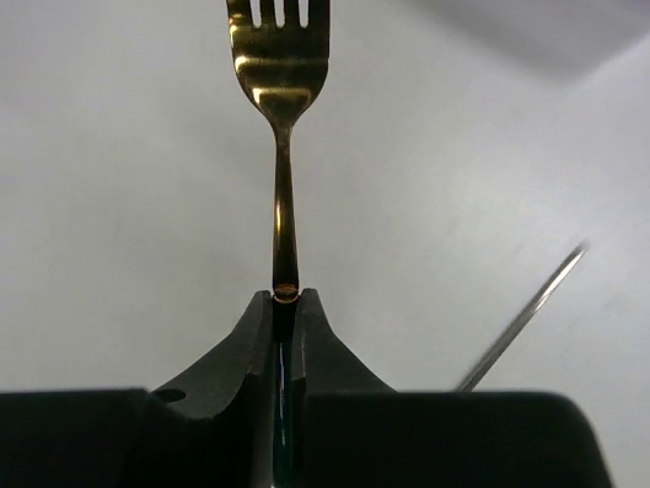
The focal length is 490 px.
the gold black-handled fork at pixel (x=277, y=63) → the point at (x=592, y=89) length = 0.185 metres.
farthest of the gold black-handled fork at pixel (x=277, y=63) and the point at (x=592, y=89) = The point at (x=592, y=89).
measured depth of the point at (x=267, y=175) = 0.251 metres.
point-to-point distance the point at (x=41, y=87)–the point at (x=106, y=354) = 0.152 metres.
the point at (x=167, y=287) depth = 0.258 metres.
